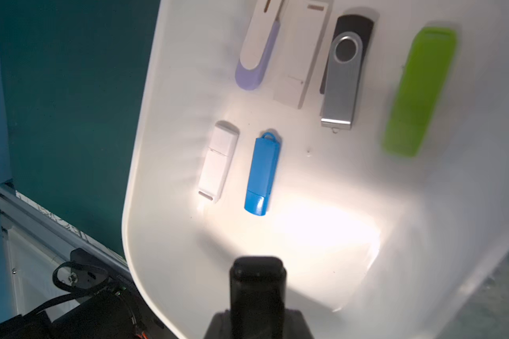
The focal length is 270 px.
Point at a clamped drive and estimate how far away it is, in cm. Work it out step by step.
Location: (257, 283)
Edge pixels: (231, 330), (283, 330)
Apparent size = 283 - 231 = 52 px
Actual size: about 1.6 cm
Distance from the camera = focal length * actual size / apparent size = 270 * 1.6 / 52 = 8.3 cm
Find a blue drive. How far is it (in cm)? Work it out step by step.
Location: (261, 176)
Edge pixels: (254, 214), (270, 131)
Apparent size = sqrt((270 - 254)^2 + (214 - 131)^2) = 85 px
Actual size: about 5.6 cm
Distance from the camera = focal length * actual size / apparent size = 270 * 5.6 / 85 = 17.8 cm
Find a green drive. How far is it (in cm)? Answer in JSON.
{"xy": [420, 89], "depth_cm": 13.7}
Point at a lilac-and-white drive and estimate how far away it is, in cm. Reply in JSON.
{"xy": [259, 40], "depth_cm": 16.8}
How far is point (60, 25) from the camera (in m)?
0.27
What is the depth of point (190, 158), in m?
0.20
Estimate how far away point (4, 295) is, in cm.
44.9
